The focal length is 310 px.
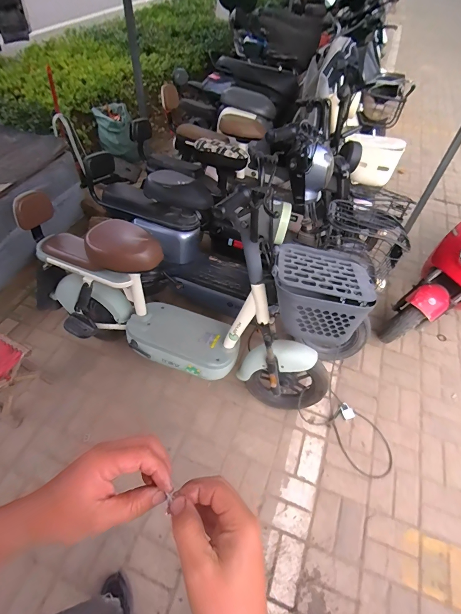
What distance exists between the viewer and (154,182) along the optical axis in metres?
1.336

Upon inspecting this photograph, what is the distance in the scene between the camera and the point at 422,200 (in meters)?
1.829

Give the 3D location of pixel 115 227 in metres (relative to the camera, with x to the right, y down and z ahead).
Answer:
(-0.426, -0.294, 1.151)

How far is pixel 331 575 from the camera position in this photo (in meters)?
1.088

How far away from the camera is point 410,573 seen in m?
1.094

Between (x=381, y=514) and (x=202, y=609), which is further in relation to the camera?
(x=381, y=514)

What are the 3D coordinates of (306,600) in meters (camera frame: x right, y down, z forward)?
(0.254, 0.986, 1.048)

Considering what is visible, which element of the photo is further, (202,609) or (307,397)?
(307,397)

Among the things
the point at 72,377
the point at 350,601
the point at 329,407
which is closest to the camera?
the point at 350,601

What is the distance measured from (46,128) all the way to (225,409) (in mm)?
2347

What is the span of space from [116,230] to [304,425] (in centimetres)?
112.4

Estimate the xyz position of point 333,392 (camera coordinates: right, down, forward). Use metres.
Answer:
(0.495, 0.412, 1.495)

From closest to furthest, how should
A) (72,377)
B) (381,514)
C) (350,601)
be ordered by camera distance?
(350,601), (381,514), (72,377)

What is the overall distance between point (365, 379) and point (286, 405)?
42.8cm

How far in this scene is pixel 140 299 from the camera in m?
1.355

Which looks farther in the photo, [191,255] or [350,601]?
[191,255]

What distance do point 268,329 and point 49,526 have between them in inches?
37.65

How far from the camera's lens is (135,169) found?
2540 millimetres

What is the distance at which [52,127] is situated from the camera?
219.4 centimetres

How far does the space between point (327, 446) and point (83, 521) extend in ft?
4.197

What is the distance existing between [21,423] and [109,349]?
19.30 inches

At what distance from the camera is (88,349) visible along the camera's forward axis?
63.46 inches

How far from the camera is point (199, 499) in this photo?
281mm
